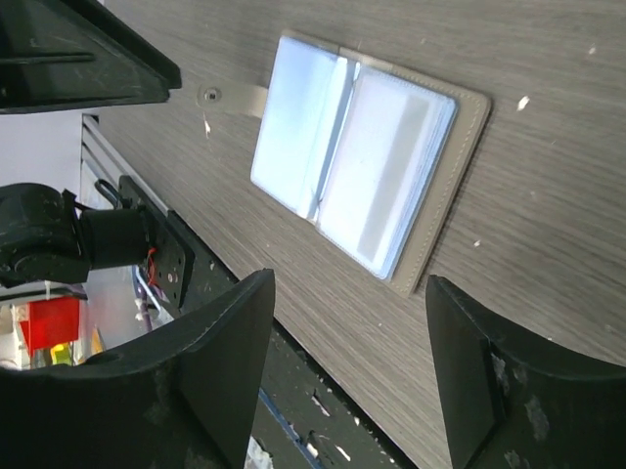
hey which is further back, the spot at (489, 240) or the spot at (593, 111)
Reply in plain English.
=> The spot at (489, 240) is farther.
Which lies at the greater depth: the spot at (202, 211) or the spot at (348, 131)? Reply in plain English.
=> I'd go with the spot at (202, 211).
How far into the scene is the spot at (356, 375), counting from the camera? Reply in plain English.
=> It's 25.5 cm away.
Is it more than 50 cm from the camera to the spot at (170, 66)? Reply YES or NO.
=> NO
